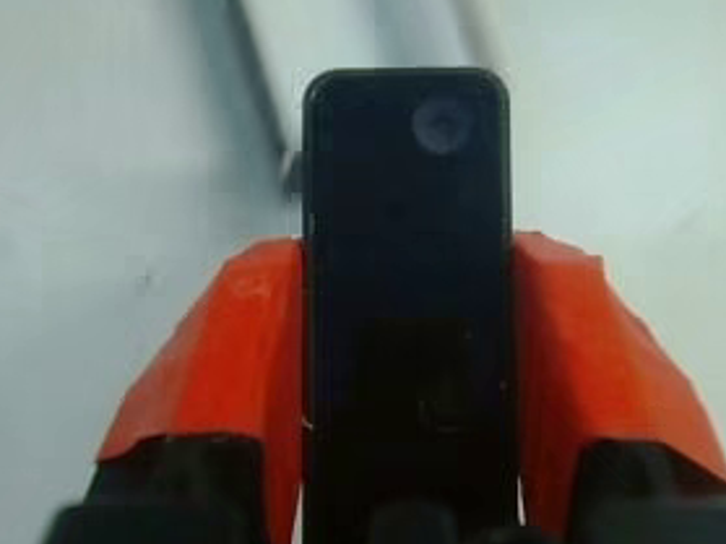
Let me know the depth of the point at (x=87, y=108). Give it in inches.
6.9 in
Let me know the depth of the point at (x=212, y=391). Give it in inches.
3.2 in
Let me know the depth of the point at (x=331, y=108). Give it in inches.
4.5 in
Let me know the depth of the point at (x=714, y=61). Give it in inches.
7.4 in
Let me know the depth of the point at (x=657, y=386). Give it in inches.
3.2 in
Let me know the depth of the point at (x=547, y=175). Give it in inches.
7.0 in
